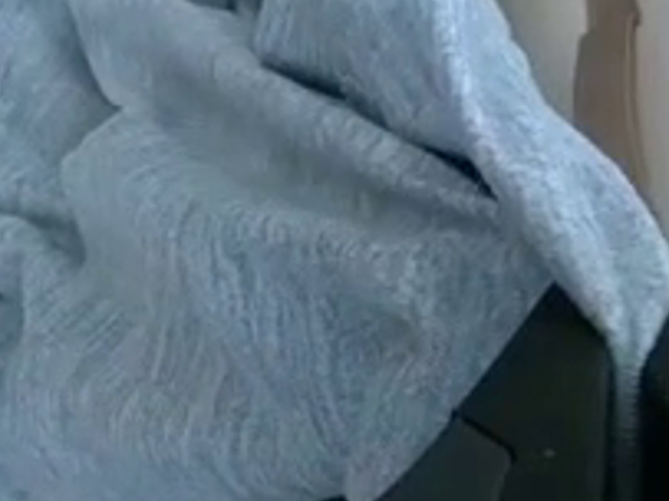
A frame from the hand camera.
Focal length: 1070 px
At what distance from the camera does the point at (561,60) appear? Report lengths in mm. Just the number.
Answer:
358
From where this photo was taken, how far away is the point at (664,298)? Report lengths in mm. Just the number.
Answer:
95
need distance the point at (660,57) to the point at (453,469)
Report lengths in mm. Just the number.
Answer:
274
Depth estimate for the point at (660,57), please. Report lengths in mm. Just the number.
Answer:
316
